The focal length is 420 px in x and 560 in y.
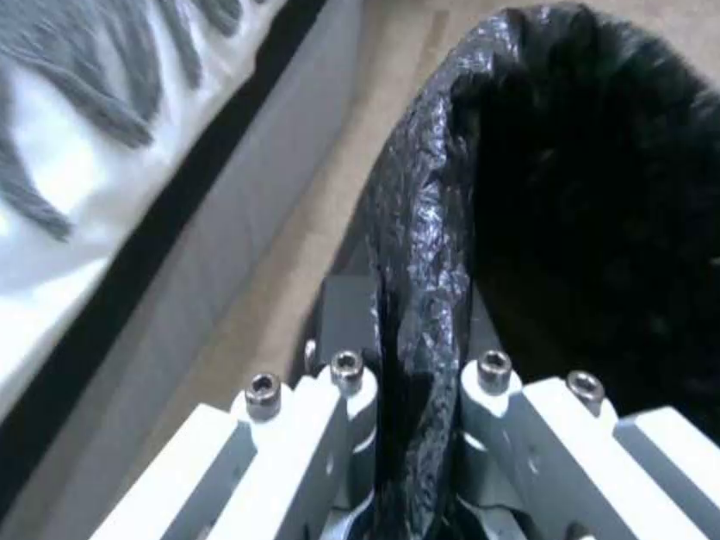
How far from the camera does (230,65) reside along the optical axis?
491 millimetres

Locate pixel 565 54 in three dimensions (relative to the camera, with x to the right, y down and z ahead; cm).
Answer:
(7.4, -5.8, 15.2)

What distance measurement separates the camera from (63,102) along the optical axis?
0.296 meters

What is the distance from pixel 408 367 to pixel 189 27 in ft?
1.308

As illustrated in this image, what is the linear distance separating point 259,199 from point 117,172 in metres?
0.369

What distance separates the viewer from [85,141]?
0.312 m

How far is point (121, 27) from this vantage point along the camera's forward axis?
332mm

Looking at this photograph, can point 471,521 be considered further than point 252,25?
No

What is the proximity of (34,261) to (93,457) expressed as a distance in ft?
0.890

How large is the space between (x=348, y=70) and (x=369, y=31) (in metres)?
0.326

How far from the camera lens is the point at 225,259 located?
65.6 cm

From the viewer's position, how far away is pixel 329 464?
8.1cm

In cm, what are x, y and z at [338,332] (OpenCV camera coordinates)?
(-0.5, 1.1, 10.2)

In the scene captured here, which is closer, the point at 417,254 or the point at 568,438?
the point at 568,438

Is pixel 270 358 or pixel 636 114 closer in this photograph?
pixel 636 114

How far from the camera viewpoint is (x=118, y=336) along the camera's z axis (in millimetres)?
477

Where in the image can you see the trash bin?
(597, 201)

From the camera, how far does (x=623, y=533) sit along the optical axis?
58 mm
